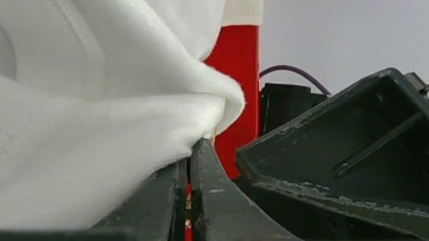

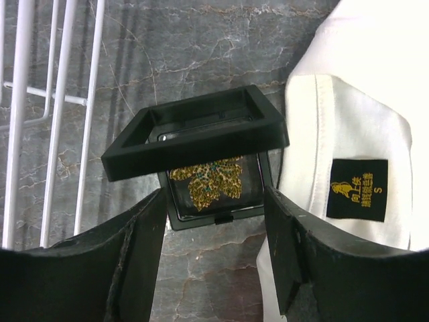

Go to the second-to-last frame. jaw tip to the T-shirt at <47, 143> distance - 44 millimetres
